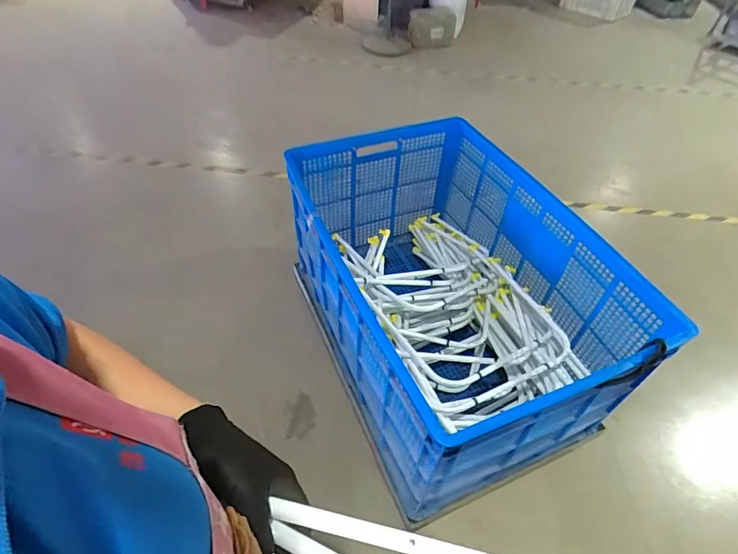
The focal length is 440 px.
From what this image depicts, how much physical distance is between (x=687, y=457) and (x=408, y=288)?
1.151m

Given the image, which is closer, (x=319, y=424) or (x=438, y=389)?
(x=438, y=389)

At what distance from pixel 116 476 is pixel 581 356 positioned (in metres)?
1.355

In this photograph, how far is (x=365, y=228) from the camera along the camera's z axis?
1.790 m

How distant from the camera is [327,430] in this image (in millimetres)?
1532

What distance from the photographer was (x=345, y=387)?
1505mm

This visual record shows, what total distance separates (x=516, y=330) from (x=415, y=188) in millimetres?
674

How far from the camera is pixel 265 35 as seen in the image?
8.217ft

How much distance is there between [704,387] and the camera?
173.3 centimetres

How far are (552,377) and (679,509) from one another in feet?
2.121

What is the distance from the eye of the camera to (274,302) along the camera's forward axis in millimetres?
1940

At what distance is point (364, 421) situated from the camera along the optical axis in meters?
1.351

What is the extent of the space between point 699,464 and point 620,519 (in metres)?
0.376

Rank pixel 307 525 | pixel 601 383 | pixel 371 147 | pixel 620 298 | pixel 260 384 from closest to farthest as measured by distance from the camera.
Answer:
pixel 307 525, pixel 601 383, pixel 620 298, pixel 371 147, pixel 260 384

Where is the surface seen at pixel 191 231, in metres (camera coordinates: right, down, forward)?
(-0.904, -0.235, 2.217)

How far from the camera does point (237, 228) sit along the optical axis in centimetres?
213.4

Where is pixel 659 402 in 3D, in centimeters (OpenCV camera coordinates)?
(112.0, 48.4, 168.0)

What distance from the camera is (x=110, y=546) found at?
18.5cm

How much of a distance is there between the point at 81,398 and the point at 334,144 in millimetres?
1283

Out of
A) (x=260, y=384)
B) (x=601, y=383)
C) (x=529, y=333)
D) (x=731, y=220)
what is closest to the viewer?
(x=601, y=383)

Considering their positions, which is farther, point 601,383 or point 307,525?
point 601,383

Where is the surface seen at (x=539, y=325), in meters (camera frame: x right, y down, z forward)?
(0.531, 0.149, 1.354)
